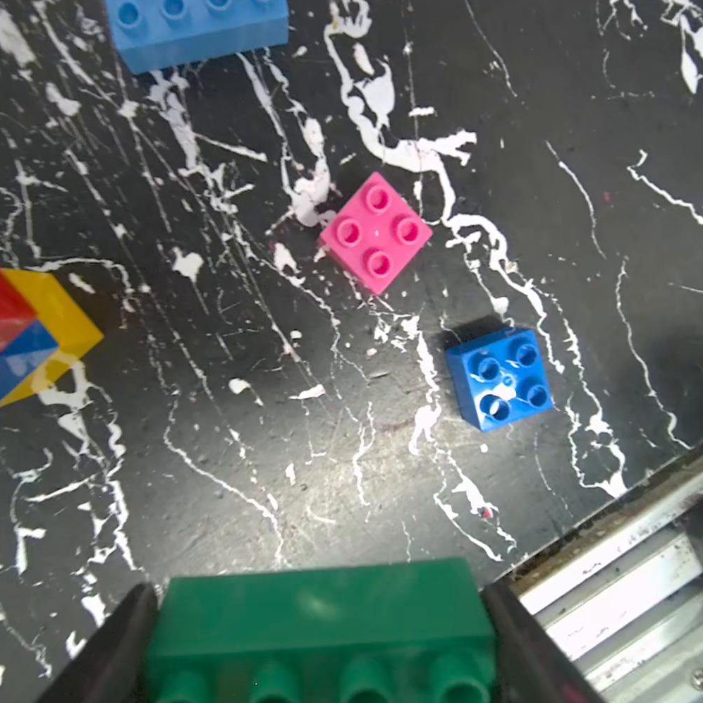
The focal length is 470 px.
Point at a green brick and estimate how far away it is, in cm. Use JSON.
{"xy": [310, 671], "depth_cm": 8.4}
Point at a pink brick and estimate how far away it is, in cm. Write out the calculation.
Pixel: (376, 233)
Endpoints: (345, 268), (405, 202)
Size in the image = √((405 − 345)² + (268 − 202)²) = 89 px
Real size ≈ 3.3 cm
Distance from the camera = focal length × real size ÷ size in the image = 470 × 3.3 ÷ 89 = 17.4 cm
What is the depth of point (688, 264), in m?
0.214
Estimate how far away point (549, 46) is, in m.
0.201
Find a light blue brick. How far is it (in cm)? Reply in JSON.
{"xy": [174, 25], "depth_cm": 16.8}
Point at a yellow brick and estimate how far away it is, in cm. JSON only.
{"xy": [61, 315], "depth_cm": 17.5}
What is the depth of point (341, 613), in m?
0.089
